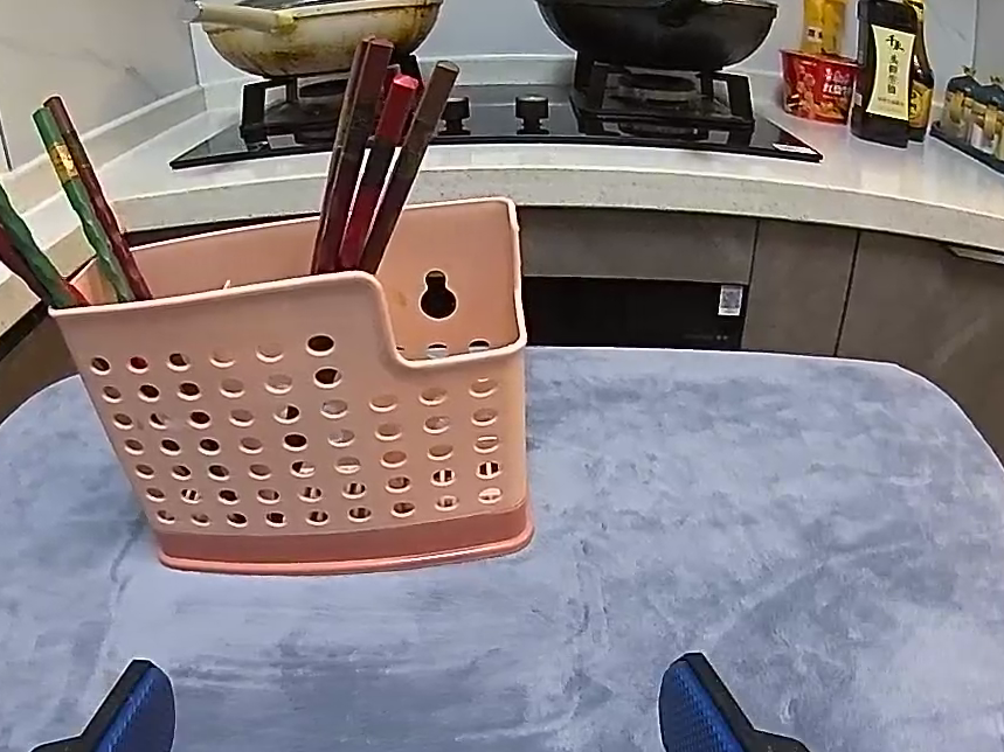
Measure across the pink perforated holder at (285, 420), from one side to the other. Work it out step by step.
Actual size ≈ 15.7 cm
Edge pixels: (279, 224), (320, 571)
Size in pixels = √((320 − 279)² + (571 − 224)²) = 349 px
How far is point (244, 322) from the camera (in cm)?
25.0
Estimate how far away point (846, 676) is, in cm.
24.7
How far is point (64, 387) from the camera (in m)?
0.513
